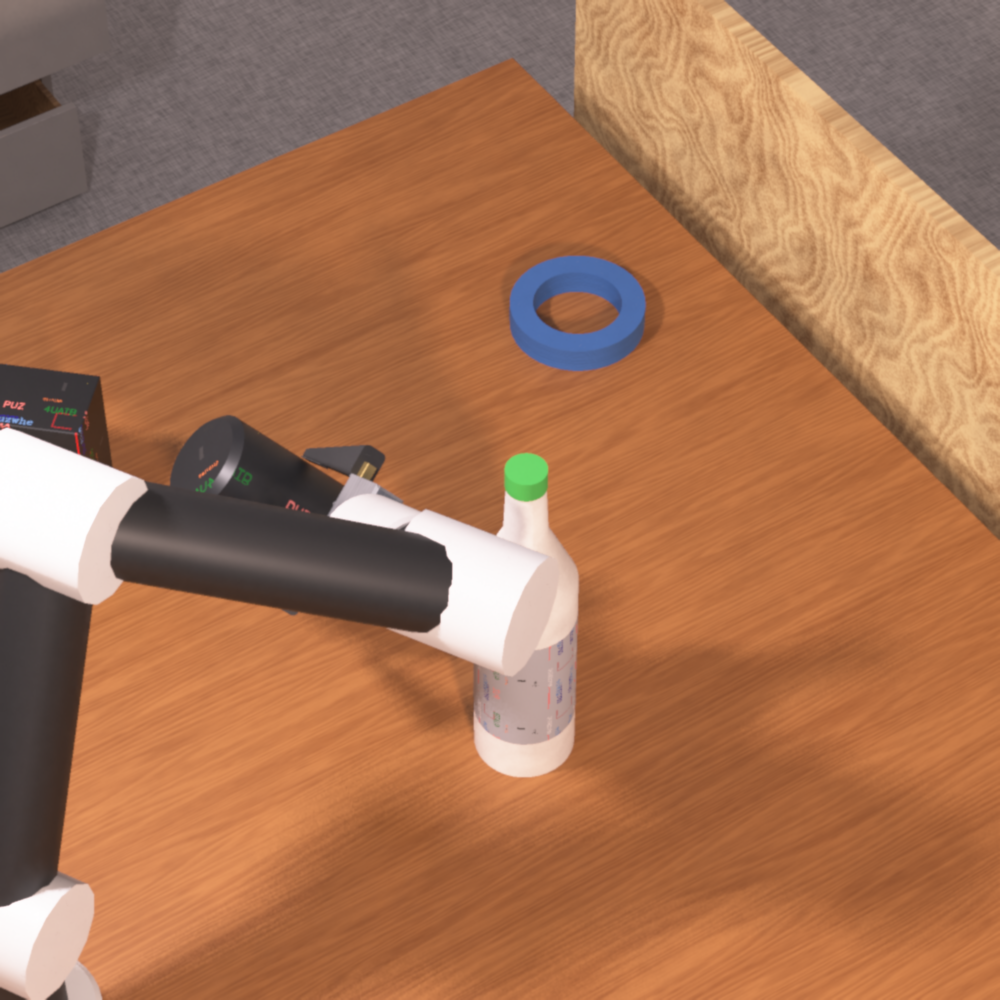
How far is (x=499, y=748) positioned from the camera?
2.307 metres

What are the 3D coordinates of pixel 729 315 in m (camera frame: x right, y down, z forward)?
(0.197, -0.158, 2.655)

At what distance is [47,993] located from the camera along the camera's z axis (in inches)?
81.03

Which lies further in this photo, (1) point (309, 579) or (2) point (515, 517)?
(2) point (515, 517)

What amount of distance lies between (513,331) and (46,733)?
2.588 ft

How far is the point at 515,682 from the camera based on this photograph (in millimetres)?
2241

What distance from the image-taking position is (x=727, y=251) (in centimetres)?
285.0

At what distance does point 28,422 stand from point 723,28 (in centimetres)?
73.6

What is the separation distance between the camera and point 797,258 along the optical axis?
2742mm

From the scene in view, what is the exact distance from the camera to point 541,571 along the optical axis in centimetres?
200.7

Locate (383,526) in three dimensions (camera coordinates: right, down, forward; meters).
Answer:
(-0.076, 0.017, 2.004)

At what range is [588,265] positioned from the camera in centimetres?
266.2

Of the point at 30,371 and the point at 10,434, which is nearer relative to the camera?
the point at 10,434

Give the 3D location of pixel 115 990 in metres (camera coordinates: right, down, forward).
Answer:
(-0.273, 0.349, 2.199)

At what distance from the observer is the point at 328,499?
2.250 metres

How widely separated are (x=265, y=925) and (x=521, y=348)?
0.615 meters

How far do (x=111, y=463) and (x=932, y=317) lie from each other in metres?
0.694

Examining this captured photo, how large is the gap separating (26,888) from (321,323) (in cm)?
76.6

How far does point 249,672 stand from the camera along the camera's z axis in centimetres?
239.3

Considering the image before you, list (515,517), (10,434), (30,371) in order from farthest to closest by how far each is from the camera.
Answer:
(30,371) → (515,517) → (10,434)

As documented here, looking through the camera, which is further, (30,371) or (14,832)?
(30,371)

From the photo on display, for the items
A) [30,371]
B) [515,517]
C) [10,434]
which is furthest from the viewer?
[30,371]

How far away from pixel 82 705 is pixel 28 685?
0.433 metres
